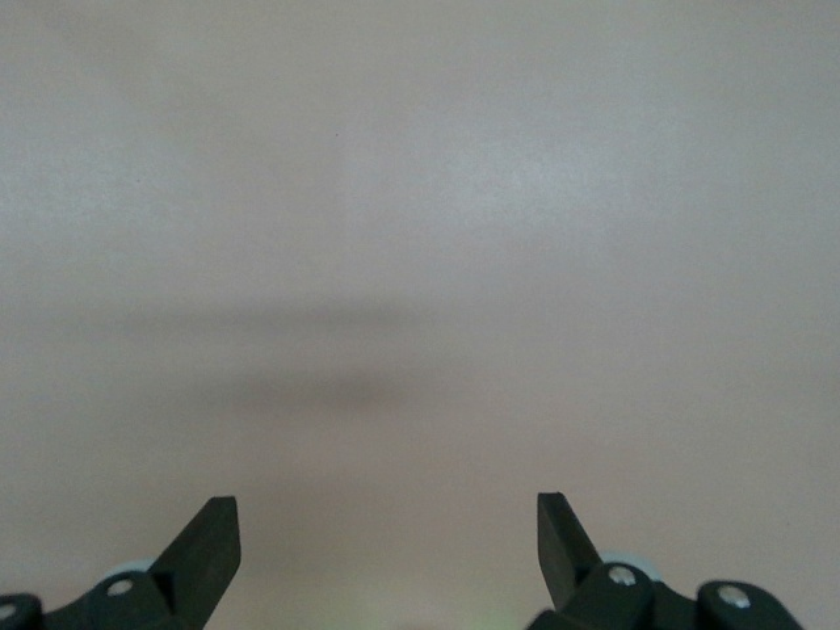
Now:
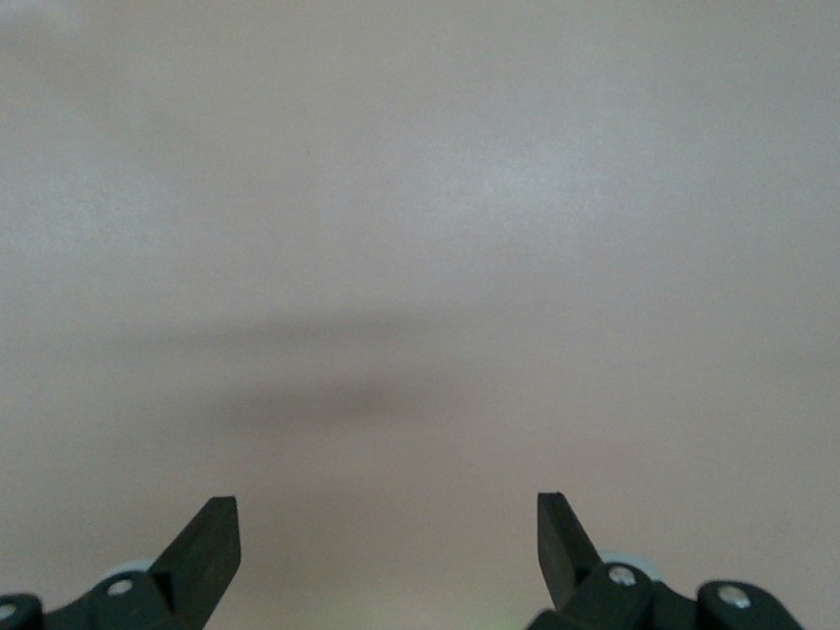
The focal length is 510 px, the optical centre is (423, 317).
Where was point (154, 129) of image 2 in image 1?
[180, 102]
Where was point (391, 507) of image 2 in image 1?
[399, 499]
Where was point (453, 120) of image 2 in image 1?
[485, 109]
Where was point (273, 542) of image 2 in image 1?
[276, 529]
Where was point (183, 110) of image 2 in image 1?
[210, 85]
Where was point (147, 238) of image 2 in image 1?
[166, 212]
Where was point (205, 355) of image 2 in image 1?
[218, 335]
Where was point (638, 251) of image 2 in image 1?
[664, 253]
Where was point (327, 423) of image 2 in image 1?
[338, 410]
